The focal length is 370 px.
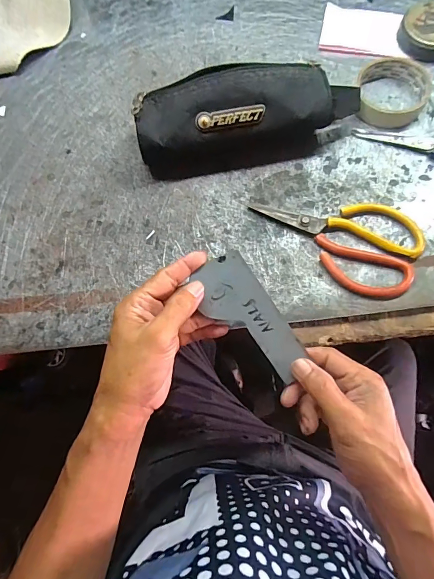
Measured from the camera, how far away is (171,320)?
287mm

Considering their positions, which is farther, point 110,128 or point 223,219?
point 110,128

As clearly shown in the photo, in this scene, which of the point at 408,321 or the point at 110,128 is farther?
the point at 110,128

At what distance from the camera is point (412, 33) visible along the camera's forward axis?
1.491 feet

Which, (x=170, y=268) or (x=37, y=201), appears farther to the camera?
(x=37, y=201)

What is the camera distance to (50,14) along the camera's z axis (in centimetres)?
50.9

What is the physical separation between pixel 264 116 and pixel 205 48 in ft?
0.612

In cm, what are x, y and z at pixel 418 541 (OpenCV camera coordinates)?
(15.5, 19.4, 28.5)

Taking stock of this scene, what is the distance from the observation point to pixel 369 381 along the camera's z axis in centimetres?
31.0

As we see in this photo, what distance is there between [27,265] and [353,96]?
414mm

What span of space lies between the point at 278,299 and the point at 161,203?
0.580ft

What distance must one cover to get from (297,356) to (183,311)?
0.366 feet

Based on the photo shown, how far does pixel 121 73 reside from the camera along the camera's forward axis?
19.44 inches

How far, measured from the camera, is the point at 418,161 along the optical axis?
42.2cm

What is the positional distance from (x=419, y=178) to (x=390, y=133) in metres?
0.066

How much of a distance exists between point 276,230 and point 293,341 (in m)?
0.138

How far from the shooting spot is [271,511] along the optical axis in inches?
13.05

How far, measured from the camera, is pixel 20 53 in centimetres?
48.9

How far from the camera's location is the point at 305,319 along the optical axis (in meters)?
0.376

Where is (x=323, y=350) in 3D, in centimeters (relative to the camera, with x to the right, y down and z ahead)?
(9.4, 5.4, 32.8)

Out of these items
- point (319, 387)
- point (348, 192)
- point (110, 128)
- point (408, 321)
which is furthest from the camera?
point (110, 128)

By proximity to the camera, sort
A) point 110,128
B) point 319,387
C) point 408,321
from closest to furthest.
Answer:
point 319,387 → point 408,321 → point 110,128

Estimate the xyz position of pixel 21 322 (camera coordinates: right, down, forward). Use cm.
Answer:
(-21.1, 3.6, 40.1)
